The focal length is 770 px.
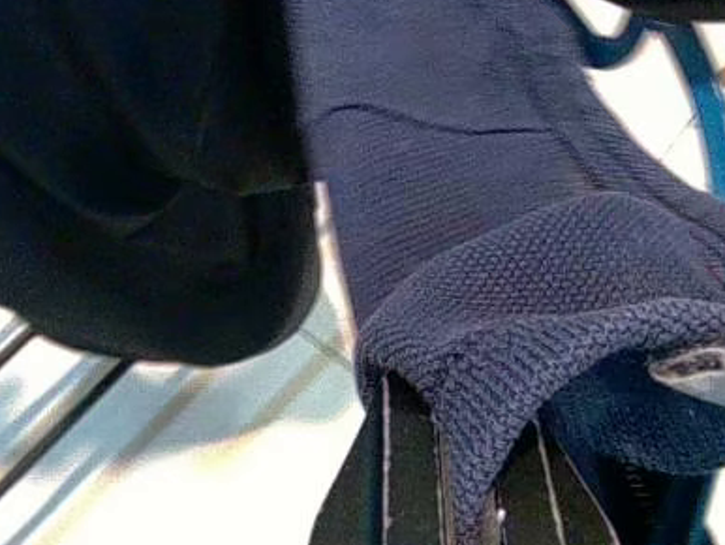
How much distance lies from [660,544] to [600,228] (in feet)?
0.149

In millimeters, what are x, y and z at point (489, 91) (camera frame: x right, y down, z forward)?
(23, -33, 135)

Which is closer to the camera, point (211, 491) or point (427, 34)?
point (427, 34)

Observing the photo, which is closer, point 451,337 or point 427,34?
point 451,337

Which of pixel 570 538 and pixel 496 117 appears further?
pixel 496 117

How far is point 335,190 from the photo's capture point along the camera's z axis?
134 millimetres

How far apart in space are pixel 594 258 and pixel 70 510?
98.4 cm

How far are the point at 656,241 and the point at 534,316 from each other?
23 millimetres

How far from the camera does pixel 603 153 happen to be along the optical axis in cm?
12.3

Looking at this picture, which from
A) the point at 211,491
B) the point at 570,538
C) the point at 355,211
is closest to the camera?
the point at 570,538

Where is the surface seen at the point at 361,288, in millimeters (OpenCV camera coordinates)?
(0, 3, 119)

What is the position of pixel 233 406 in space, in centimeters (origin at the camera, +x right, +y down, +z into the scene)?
(-16.4, 17.3, 97.1)

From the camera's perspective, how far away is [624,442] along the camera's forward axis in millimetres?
93

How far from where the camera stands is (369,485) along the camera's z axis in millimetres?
73

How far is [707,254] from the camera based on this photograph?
0.096 meters

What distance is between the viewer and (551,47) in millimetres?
136

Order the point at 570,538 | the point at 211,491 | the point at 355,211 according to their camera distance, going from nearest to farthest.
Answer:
the point at 570,538 < the point at 355,211 < the point at 211,491

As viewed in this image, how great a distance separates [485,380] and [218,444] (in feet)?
3.028

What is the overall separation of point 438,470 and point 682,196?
6.7 cm

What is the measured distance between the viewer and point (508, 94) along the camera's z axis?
0.440ft

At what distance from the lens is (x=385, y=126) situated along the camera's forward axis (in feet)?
0.445

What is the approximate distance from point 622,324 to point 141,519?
0.948m

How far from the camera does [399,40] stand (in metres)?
0.145
